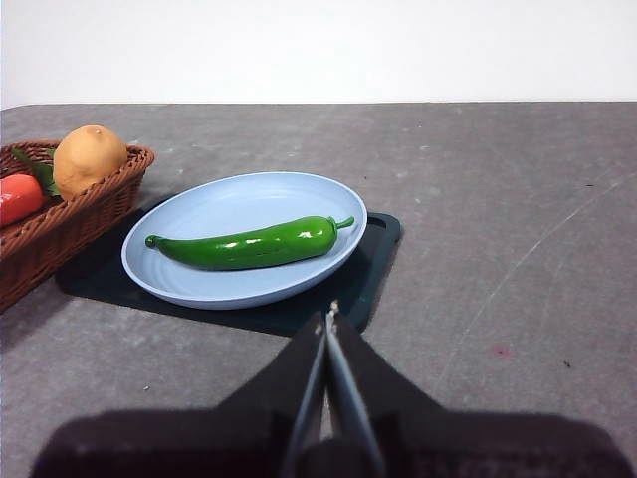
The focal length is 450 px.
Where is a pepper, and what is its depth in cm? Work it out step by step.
Pixel: (304, 238)
Endpoints: (167, 256), (337, 235)
Size in pixels = sqrt((337 - 167)**2 + (256 - 235)**2) = 171 px
Real size ~ 13.7 cm
Depth = focal length * real size / size in pixels = 450 * 13.7 / 171 = 36.1 cm
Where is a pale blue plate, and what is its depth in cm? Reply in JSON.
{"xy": [262, 199], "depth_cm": 44.3}
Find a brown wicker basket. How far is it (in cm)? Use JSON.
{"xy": [36, 244], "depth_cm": 34.2}
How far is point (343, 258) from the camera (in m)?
0.322
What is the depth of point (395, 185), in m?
0.476
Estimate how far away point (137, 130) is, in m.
0.708
